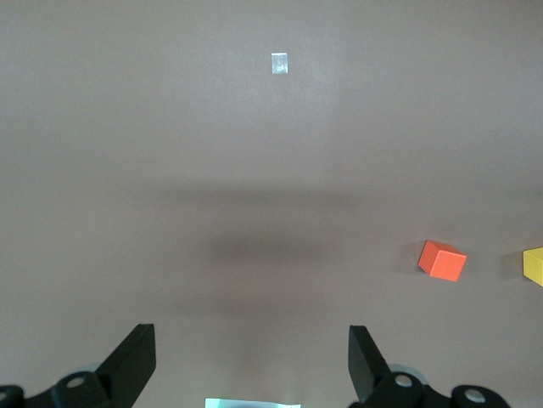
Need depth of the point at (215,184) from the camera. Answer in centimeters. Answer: 56 centimeters.
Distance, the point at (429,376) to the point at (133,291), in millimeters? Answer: 606 millimeters.
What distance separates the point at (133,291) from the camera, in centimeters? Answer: 61 centimeters.
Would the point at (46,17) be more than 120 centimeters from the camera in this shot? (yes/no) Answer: No.
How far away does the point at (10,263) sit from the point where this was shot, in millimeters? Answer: 590 millimeters.
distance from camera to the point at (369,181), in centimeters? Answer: 56 centimeters.
